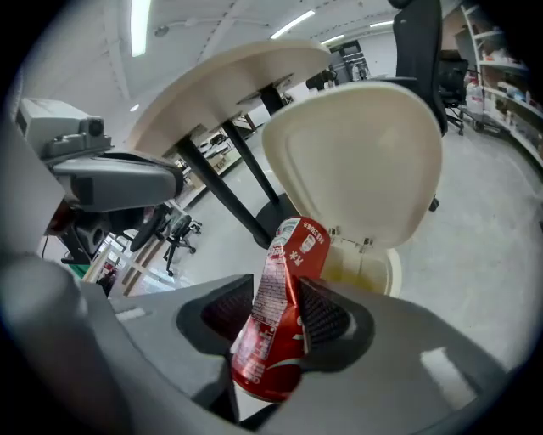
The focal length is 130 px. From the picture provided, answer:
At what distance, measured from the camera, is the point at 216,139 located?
7.620 feet

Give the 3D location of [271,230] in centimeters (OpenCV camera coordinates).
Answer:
(-3.3, 12.2, 86.0)

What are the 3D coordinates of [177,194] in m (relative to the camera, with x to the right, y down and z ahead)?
(-0.135, -0.026, 0.150)

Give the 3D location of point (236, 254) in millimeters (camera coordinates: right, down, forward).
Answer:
(-294, 309, 897)

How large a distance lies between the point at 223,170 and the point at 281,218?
2.15m

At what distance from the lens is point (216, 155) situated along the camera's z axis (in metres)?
2.33

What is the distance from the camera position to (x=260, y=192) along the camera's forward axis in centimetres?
137.9

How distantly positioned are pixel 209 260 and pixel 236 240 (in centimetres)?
28.4

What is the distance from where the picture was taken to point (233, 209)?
57.2 centimetres

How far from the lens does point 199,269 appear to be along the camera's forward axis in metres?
0.92

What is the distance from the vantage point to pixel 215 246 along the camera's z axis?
3.406 ft

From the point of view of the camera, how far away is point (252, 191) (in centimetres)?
147.1

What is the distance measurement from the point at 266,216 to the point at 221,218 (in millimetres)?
596

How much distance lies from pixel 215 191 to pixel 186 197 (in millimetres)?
2086

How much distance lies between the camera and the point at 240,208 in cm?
58.8

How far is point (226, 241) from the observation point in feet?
3.37
